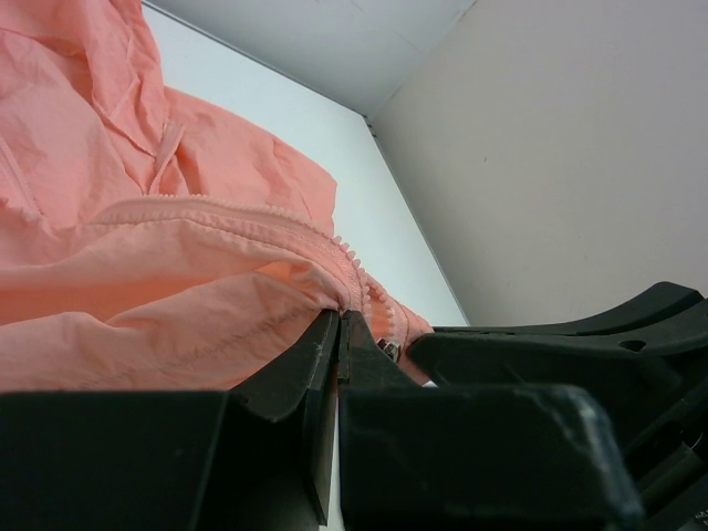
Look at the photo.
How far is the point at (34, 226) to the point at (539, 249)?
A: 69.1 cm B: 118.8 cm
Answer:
A
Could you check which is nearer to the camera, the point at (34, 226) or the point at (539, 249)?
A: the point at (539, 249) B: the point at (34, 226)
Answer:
B
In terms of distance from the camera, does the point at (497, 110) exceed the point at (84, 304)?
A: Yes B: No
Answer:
A
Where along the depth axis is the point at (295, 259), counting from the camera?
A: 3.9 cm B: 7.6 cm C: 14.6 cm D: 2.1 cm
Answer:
C
